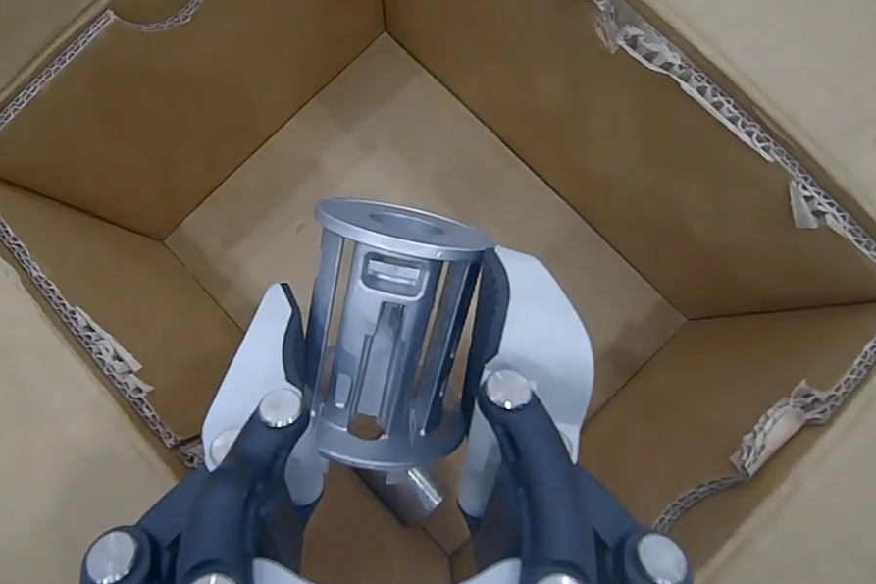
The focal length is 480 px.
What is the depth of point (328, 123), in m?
0.34
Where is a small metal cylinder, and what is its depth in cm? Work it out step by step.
Position in the image: (394, 286)
Edges: (371, 468), (405, 207)
Apparent size = sqrt((405 - 371)^2 + (468 - 207)^2) = 263 px
Real size: about 6.1 cm
Distance = focal length * real size / apparent size = 480 * 6.1 / 263 = 11.1 cm
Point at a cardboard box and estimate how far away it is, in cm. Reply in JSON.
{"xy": [168, 5], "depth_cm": 20.5}
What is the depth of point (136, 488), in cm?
15.4
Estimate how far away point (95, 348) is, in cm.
16.9
